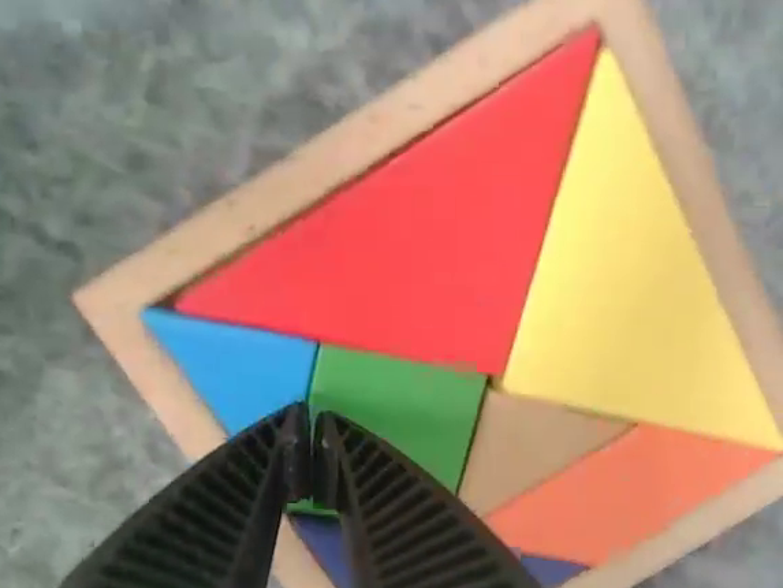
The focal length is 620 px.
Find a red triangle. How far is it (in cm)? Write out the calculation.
Position in the image: (410, 265)
Endpoints: (383, 164), (508, 356)
Span in the image = √((508 − 383)² + (356 − 164)²) = 229 px
Actual span ≈ 4.6 cm
Depth = focal length × actual span ÷ span in the image = 620 × 4.6 ÷ 229 = 12.5 cm
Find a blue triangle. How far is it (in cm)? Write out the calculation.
Position in the image: (246, 372)
Endpoints: (212, 413), (231, 324)
Span in the image = √((231 − 212)² + (413 − 324)²) = 91 px
Actual span ≈ 1.9 cm
Depth = focal length × actual span ÷ span in the image = 620 × 1.9 ÷ 91 = 12.9 cm
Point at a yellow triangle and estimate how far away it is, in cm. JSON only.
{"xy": [626, 335], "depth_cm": 12.8}
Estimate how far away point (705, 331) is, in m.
0.129
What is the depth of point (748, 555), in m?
0.152
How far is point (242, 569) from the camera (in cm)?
8.8
